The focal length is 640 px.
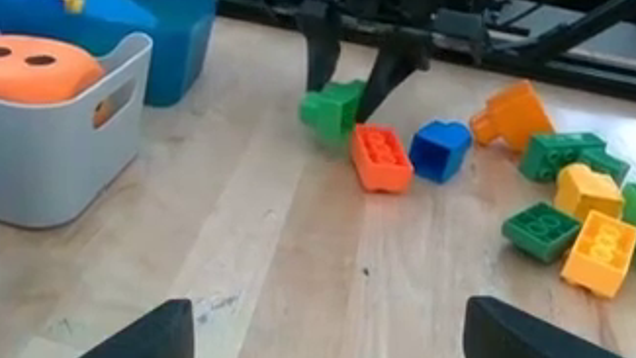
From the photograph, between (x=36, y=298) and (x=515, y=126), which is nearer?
(x=36, y=298)

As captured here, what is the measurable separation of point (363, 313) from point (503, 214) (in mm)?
166

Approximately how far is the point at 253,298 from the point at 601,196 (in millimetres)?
254

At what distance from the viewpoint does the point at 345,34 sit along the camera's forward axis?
2.387ft

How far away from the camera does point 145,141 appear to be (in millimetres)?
467

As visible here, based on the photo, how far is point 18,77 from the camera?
1.078 feet

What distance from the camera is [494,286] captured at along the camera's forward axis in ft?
1.294

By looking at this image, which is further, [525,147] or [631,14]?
[631,14]

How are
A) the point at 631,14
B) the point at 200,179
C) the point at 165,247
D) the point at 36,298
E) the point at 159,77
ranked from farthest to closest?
1. the point at 631,14
2. the point at 159,77
3. the point at 200,179
4. the point at 165,247
5. the point at 36,298

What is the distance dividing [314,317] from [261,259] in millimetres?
54

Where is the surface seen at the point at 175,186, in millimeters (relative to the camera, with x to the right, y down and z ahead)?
(-98, 6, 426)

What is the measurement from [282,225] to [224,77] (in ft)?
0.763

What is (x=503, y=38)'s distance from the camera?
0.782 metres

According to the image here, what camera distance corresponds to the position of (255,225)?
0.403 m

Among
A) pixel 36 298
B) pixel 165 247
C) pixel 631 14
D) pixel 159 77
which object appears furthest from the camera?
pixel 631 14

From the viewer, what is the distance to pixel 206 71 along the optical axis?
0.595 m

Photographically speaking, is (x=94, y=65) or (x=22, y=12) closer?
(x=94, y=65)

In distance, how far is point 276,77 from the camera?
615 millimetres

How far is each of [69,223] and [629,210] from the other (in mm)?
366

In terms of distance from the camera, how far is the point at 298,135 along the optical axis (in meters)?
0.519

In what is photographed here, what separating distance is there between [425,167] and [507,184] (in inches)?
2.70

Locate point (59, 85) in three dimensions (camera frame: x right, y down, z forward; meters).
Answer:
(-0.143, -0.052, 0.341)

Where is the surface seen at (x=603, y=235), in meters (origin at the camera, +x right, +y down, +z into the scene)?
(0.181, 0.037, 0.417)
